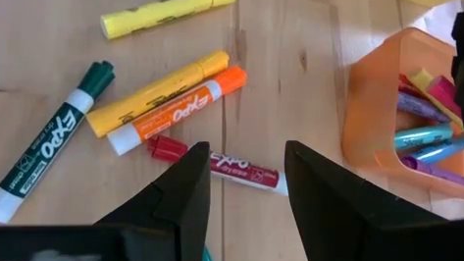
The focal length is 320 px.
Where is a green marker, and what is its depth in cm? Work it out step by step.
Location: (0, 207)
Edges: (39, 133), (60, 149)
Span in pixels = √((60 - 39)² + (149 - 133)²) = 26 px
Physical span ≈ 1.6 cm
Distance from the camera = focal length · physical span / span in pixels = 320 · 1.6 / 26 = 19.7 cm
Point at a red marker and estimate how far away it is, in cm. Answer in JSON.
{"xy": [237, 170], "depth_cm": 24.6}
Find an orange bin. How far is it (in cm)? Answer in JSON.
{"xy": [412, 51], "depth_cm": 30.0}
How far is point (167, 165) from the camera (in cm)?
24.4
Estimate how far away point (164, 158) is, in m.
0.234
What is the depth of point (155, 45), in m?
0.261
